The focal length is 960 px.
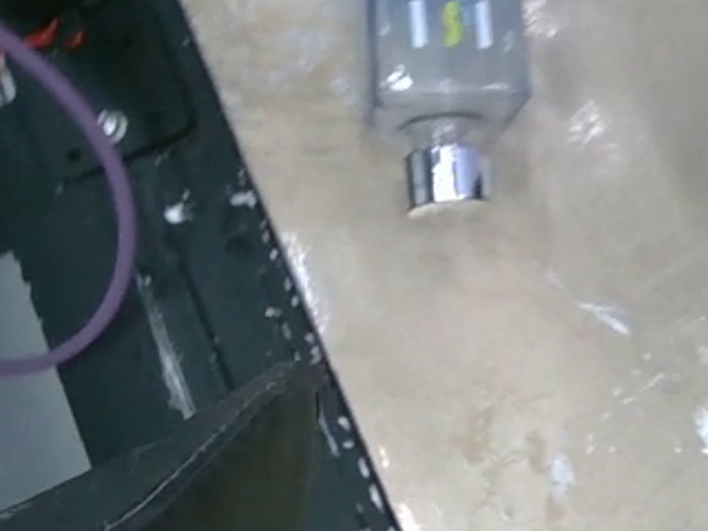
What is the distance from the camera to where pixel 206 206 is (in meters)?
0.45

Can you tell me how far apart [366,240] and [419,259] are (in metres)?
0.03

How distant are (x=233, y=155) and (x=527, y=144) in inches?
5.27

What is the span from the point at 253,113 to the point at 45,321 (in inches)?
5.12

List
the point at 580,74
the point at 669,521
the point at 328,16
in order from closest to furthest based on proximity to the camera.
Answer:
the point at 669,521 < the point at 580,74 < the point at 328,16

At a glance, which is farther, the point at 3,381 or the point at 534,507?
the point at 3,381

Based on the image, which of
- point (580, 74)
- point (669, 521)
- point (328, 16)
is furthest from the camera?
point (328, 16)

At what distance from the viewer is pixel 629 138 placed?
0.42 metres

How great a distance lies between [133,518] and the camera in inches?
3.45

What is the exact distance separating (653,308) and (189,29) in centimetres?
25.1

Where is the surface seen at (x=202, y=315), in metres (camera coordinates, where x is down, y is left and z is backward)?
(0.022, 0.065, -0.446)

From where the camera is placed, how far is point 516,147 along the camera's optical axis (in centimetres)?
42.8

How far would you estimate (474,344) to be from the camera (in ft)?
1.38

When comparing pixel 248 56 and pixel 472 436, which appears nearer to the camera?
pixel 472 436

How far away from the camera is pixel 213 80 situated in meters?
0.47

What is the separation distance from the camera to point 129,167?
461 mm

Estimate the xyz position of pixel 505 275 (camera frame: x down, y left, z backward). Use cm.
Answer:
(0.4, -6.8, -42.1)

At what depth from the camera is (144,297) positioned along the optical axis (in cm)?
44.9

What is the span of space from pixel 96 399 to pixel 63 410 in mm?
15

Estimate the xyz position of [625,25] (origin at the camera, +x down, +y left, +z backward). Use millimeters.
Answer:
(-110, -123, -424)

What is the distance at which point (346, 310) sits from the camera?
435 millimetres

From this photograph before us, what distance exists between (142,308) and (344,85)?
0.13m

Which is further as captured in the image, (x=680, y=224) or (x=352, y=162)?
(x=352, y=162)
